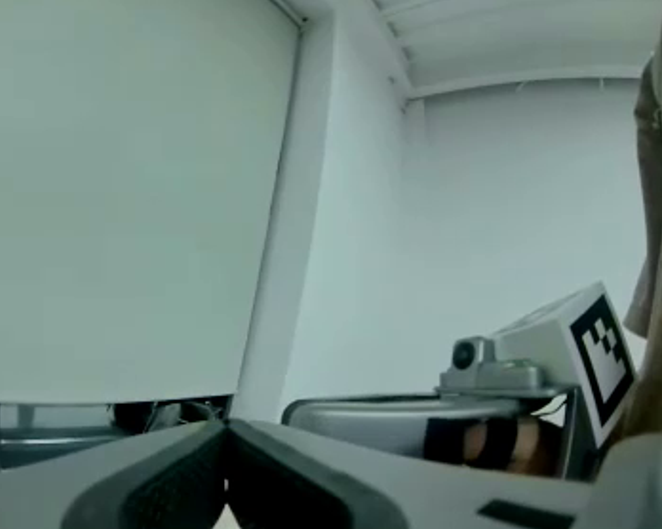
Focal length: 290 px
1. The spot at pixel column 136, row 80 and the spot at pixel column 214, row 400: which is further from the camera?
spot at pixel column 214, row 400
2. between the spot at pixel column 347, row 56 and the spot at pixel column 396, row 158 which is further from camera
spot at pixel column 396, row 158
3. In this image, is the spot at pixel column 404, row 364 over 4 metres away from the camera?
nope
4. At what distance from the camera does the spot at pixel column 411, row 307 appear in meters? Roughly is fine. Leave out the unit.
1.9
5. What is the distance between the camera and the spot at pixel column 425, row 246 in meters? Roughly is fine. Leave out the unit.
1.9
